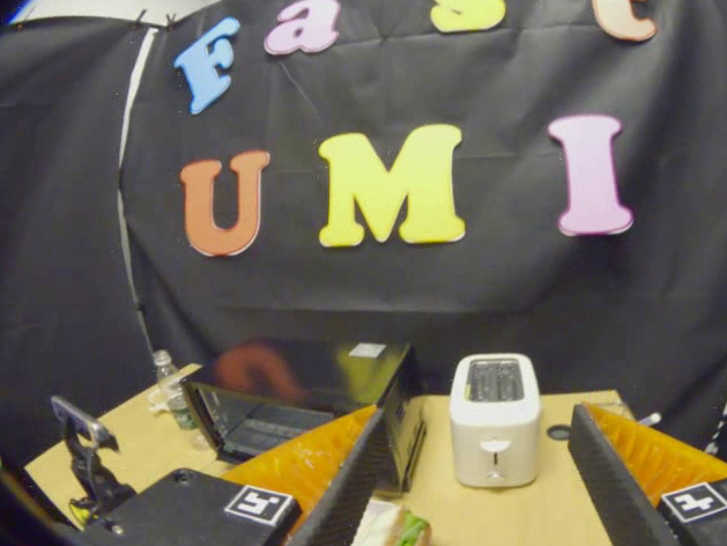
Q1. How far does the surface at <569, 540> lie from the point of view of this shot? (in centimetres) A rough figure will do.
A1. 30

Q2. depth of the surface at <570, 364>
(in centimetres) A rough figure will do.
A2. 74

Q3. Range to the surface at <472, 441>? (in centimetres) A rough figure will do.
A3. 44

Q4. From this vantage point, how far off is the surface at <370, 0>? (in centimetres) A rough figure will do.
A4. 77

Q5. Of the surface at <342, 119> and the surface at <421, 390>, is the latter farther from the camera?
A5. No

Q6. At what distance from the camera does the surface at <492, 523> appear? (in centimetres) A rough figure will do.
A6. 37

